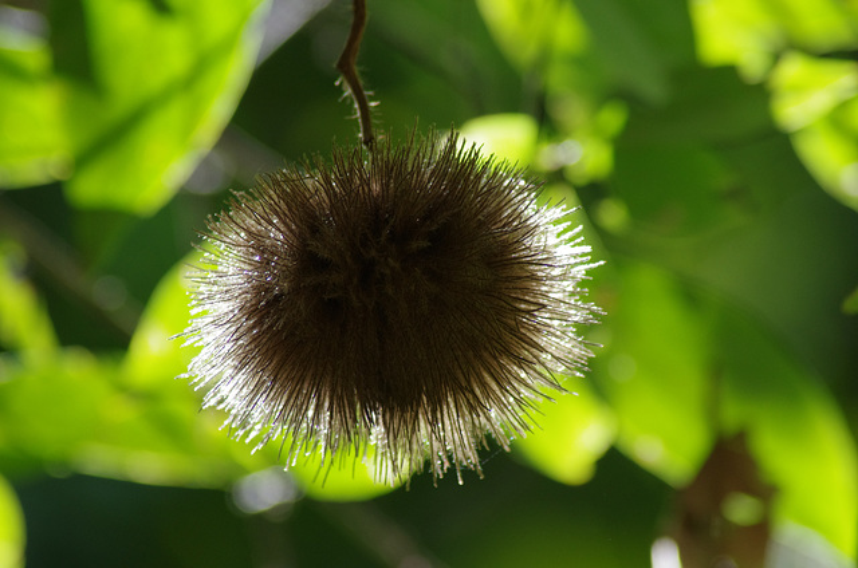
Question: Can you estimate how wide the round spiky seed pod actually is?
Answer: Around 6.5 cm

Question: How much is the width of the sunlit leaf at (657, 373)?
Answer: Around 2.6 cm

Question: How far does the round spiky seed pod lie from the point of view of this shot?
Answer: Around 22.5 cm

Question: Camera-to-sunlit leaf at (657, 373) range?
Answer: Around 33.0 cm

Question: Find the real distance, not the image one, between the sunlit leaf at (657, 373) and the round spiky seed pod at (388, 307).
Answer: Around 12.2 cm

